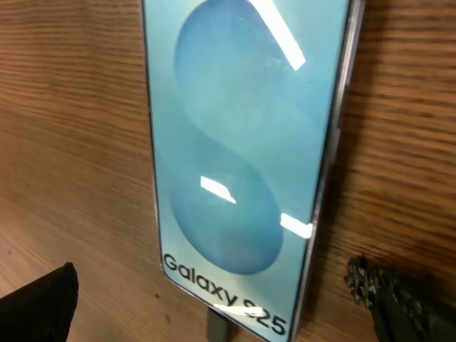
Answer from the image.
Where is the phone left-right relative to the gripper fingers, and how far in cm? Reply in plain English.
I need to move sideways to line up with the phone, and the move is 0.7 cm right.
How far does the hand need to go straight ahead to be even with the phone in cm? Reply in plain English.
Only counting the approach direction, the phone is forward of the fingertip plane by 1.8 cm.
